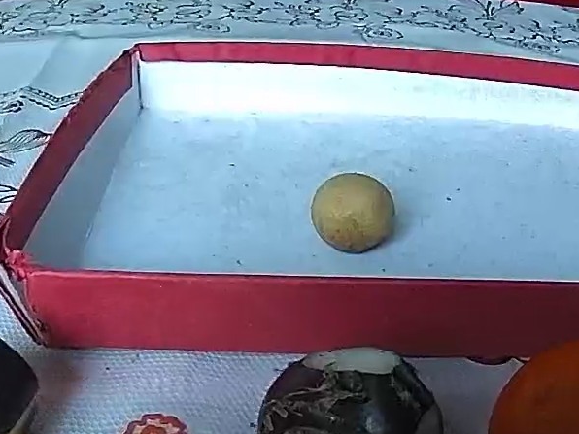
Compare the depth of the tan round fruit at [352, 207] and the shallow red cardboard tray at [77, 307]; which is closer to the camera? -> The closer one is the shallow red cardboard tray.
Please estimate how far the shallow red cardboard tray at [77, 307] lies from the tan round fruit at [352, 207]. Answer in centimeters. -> I'd say 10 cm.
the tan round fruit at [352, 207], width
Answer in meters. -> 0.03 m, roughly.
